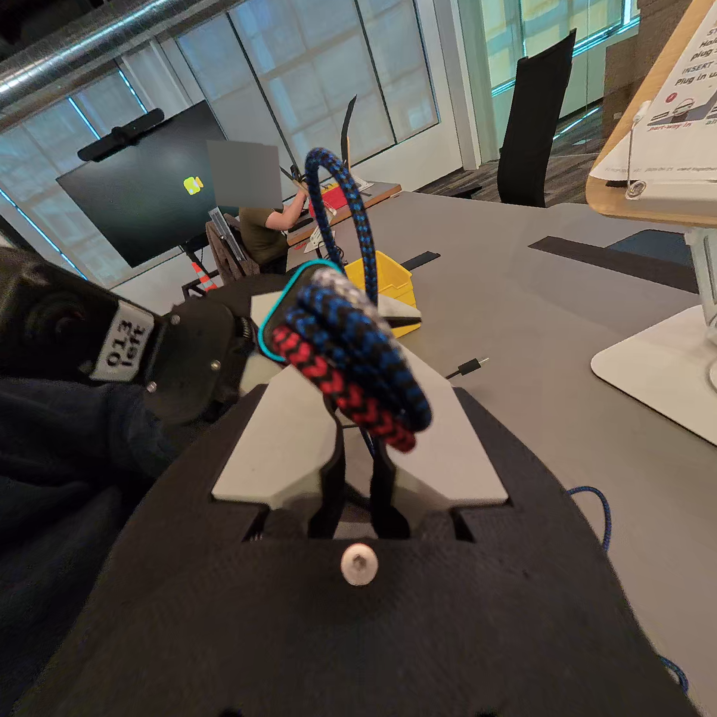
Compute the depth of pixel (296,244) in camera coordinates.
1.81 m
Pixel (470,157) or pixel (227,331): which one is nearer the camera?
pixel (227,331)
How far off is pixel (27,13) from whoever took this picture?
3.00 m
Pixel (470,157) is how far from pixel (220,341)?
5.68 m
